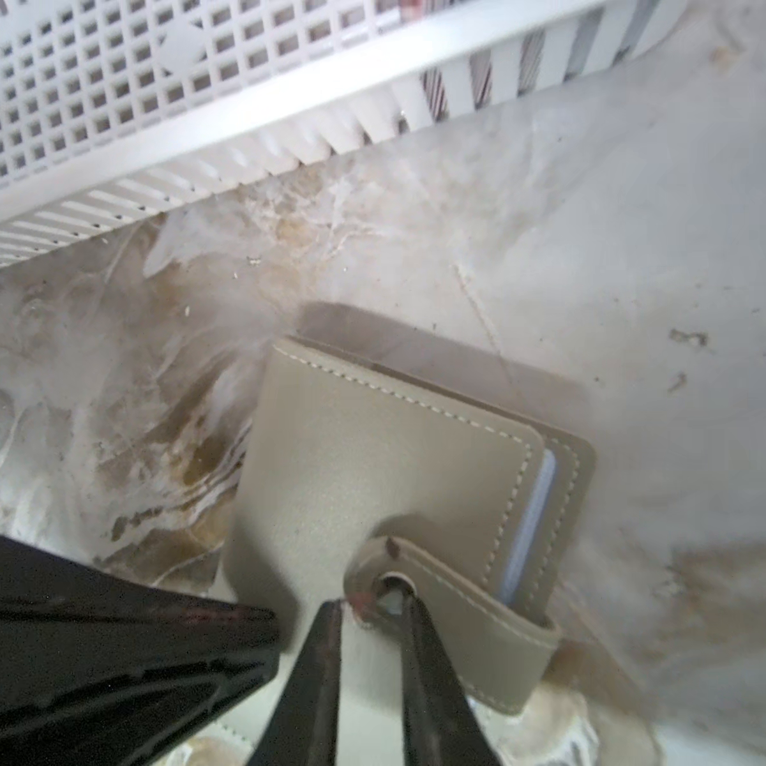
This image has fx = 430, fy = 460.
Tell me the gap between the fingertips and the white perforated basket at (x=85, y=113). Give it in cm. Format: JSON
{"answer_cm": 16.8}
